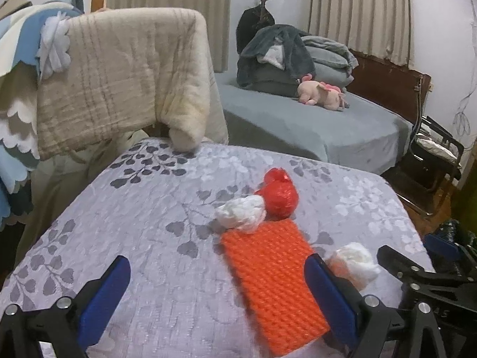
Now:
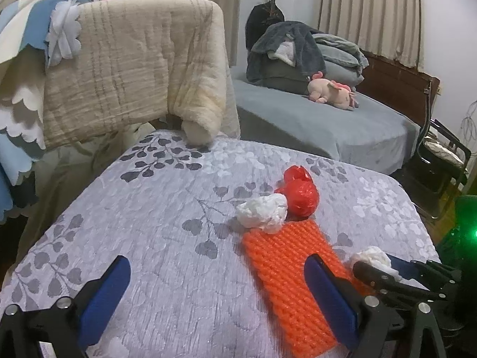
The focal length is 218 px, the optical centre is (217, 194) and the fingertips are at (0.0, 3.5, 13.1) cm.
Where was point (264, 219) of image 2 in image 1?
[241, 219]
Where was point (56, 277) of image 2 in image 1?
[50, 277]
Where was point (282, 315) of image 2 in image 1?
[258, 309]
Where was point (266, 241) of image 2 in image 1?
[243, 240]
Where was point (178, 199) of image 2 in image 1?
[162, 203]
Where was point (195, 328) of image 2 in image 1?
[175, 321]
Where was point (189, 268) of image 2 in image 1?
[171, 267]
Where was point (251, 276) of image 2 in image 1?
[229, 274]
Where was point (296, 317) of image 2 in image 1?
[271, 311]
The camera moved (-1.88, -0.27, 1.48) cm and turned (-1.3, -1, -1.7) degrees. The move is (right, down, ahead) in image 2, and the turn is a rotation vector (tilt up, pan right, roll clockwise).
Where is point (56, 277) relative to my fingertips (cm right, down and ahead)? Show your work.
Match in image 1: (50, 277)
Lens distortion: too large to triangulate
Estimated depth ≈ 16.7 cm
Right of the camera ≈ -16.7 cm
Down from the camera ≈ 8.6 cm
From the fingertips = (right, down, depth) − fingertips = (-16.7, 8.6, 16.7) − (0.0, 3.5, 13.1) = (-16.7, 5.1, 3.6) cm
Between the fingers? no
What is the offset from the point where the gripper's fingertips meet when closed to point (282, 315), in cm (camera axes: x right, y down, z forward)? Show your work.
Match in image 1: (258, 309)
Lens distortion: too large to triangulate
Estimated depth ≈ 15.4 cm
Right of the camera ≈ 5.4 cm
Down from the camera ≈ 10.0 cm
From the fingertips = (right, down, depth) − fingertips = (5.4, 10.0, 15.4) − (0.0, 3.5, 13.1) = (5.4, 6.5, 2.3) cm
Between the fingers? no
